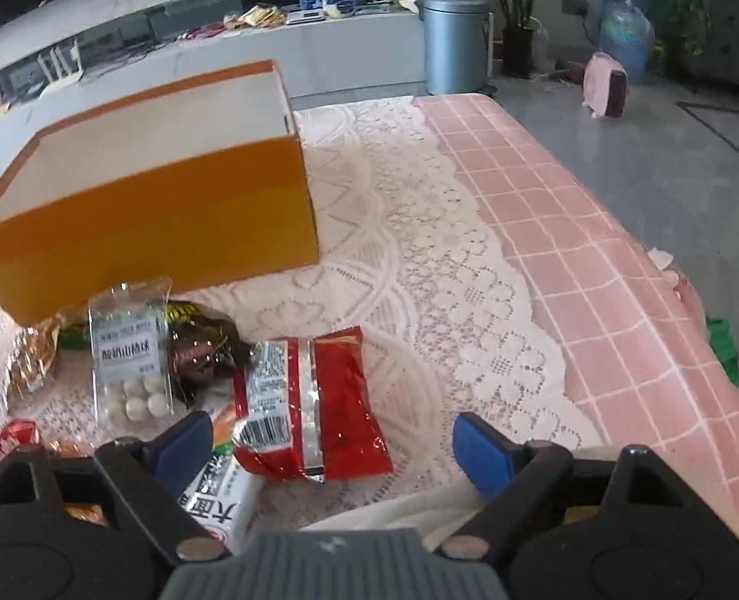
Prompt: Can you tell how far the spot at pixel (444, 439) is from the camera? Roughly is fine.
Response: 26 centimeters

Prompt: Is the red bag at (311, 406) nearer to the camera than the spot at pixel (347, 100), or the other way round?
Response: the red bag at (311, 406)

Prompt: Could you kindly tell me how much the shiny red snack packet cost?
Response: I'm sorry, but I can't tell its price from the photo.

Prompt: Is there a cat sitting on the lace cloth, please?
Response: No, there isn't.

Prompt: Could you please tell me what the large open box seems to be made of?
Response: Cardboard

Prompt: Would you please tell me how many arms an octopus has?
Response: Eight arms

